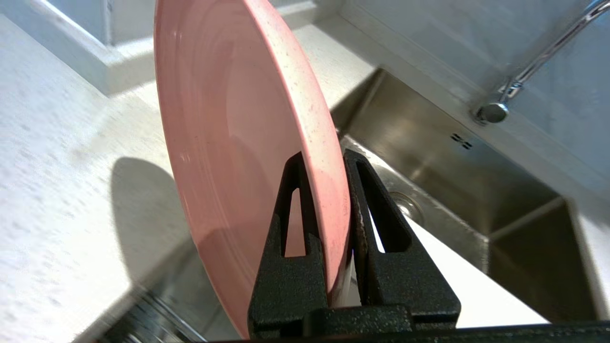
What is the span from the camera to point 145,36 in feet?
1.212

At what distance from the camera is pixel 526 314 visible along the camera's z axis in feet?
1.268

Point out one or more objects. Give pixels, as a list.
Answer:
- pink plate (247, 142)
- steel sink (476, 191)
- speckled counter (57, 157)
